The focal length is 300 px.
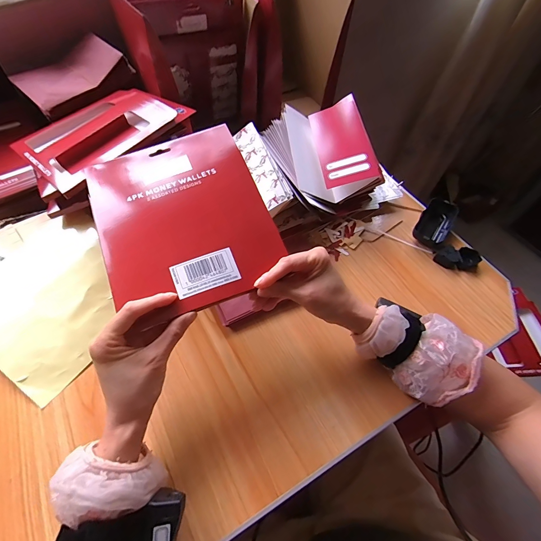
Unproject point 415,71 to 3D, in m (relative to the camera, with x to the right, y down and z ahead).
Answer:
(0.562, -0.775, 1.178)

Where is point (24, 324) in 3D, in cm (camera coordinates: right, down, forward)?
(-32.6, 7.1, 40.2)

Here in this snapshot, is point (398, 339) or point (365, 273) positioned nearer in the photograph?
point (398, 339)

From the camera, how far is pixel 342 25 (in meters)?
0.62

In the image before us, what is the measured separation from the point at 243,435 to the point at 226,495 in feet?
0.19

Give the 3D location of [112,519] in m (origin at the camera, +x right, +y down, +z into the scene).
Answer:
(-0.134, 0.210, 0.257)

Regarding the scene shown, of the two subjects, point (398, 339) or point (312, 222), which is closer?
point (398, 339)

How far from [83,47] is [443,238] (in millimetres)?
765

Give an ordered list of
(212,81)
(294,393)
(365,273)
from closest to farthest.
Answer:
1. (294,393)
2. (365,273)
3. (212,81)

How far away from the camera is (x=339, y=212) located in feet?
1.80

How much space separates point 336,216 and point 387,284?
149 millimetres

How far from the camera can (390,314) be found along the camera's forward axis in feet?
1.16

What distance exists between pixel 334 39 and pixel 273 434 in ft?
2.50

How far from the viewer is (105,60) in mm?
570

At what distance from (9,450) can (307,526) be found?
1.394ft

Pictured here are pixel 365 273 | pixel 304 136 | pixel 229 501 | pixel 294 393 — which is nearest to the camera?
pixel 229 501

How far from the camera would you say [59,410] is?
367 mm

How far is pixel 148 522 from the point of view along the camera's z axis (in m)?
0.27

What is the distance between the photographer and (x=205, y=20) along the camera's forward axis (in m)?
0.54

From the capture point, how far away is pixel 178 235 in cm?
34.9

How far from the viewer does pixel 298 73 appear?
0.82 metres

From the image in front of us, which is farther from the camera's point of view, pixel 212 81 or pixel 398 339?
pixel 212 81

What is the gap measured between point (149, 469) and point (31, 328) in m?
0.25
